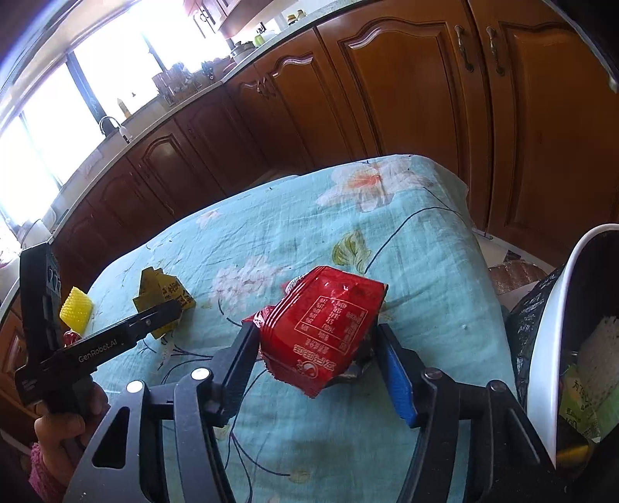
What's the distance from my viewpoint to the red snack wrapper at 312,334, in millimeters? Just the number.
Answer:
103
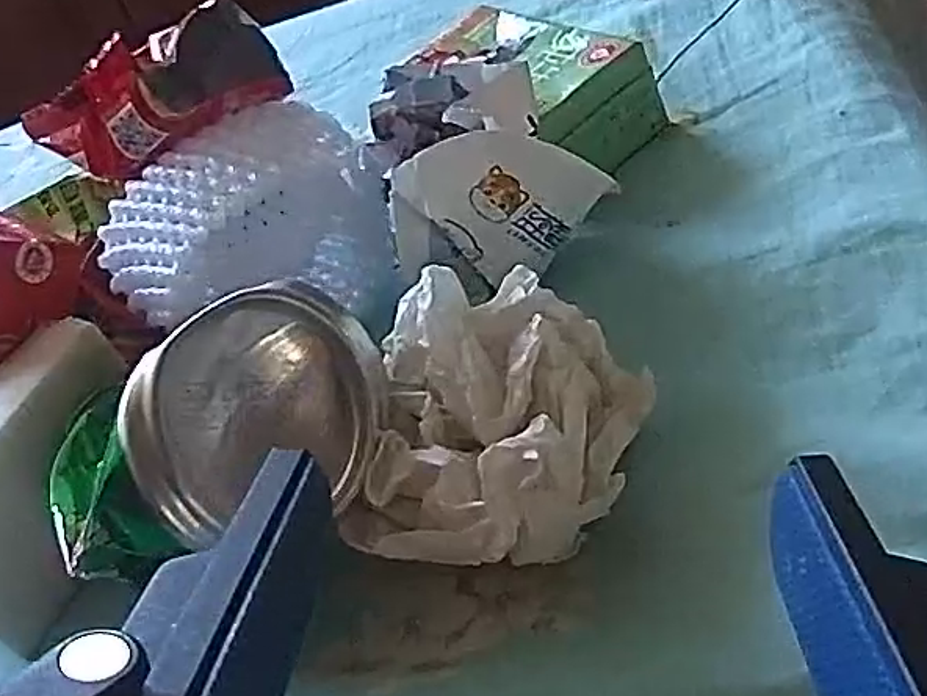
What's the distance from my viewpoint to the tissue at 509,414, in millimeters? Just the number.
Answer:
176
